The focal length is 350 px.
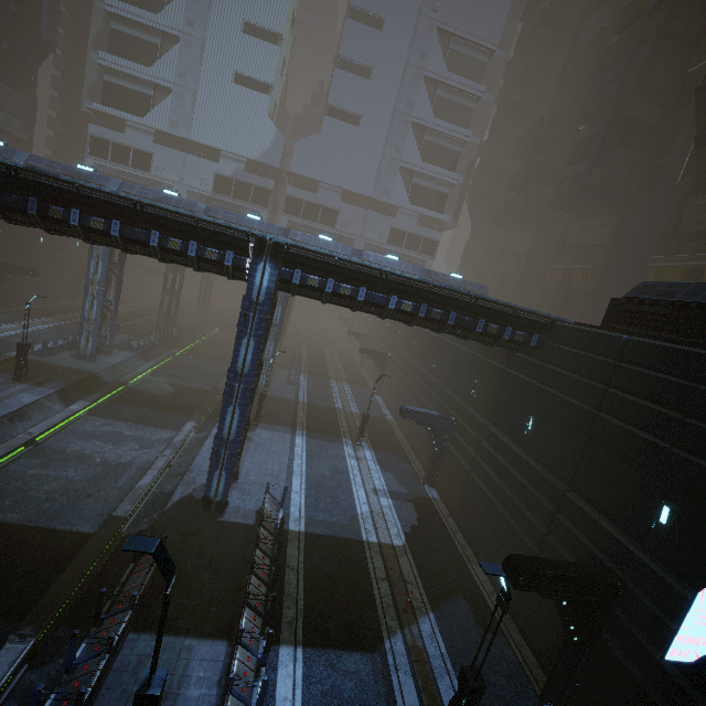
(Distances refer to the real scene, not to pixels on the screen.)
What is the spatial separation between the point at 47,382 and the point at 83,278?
92.5 ft

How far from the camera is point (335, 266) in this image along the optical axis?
45.3ft

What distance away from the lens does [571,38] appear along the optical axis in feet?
153

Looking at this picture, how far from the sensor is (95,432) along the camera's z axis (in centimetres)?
2097

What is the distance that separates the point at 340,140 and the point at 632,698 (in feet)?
186

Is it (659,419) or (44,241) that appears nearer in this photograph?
(659,419)

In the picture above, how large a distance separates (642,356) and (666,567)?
609cm

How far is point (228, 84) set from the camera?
152 ft

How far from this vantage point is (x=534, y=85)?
50406mm

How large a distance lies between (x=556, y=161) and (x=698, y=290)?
39.4 meters

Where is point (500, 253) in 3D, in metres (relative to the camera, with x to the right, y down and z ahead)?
(21.00, -14.24, 50.34)

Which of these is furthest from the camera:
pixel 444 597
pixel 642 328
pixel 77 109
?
pixel 77 109

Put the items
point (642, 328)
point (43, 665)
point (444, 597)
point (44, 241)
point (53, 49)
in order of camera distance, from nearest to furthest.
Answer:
point (43, 665) → point (642, 328) → point (444, 597) → point (44, 241) → point (53, 49)

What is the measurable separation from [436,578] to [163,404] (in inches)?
872

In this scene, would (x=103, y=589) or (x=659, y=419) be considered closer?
(x=103, y=589)

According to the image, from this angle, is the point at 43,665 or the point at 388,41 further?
the point at 388,41

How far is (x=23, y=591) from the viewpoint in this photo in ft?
37.8

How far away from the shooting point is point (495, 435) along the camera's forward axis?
17906mm

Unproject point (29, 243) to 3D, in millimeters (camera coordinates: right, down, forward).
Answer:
(-33535, -11369, 36562)

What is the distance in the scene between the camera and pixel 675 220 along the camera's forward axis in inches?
1045

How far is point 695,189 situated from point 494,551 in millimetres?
29541

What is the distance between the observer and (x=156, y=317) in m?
49.0

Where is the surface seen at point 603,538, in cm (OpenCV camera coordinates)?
(801, 594, 1127)
